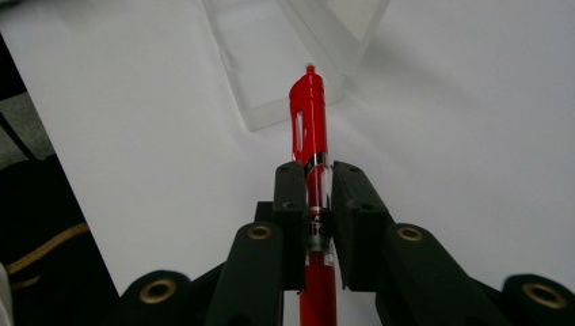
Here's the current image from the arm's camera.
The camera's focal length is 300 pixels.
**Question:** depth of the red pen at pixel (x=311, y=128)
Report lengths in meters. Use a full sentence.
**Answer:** Seen from the camera, the red pen at pixel (x=311, y=128) lies at a depth of 0.100 meters.

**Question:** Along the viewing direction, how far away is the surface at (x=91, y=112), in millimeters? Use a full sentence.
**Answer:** Along the camera's viewing axis, the surface at (x=91, y=112) is 238 millimeters out.

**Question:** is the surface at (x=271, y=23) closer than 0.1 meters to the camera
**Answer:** Nope.

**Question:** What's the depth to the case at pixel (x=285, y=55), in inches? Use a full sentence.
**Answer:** The case at pixel (x=285, y=55) lies at roughly 9.6 inches from the camera.

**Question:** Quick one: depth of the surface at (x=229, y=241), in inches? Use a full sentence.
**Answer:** Along the camera's viewing axis, the surface at (x=229, y=241) is 6.3 inches out.

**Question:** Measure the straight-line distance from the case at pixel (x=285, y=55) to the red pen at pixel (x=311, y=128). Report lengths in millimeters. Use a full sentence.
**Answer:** The real-world distance between the case at pixel (x=285, y=55) and the red pen at pixel (x=311, y=128) is approximately 164 millimeters.

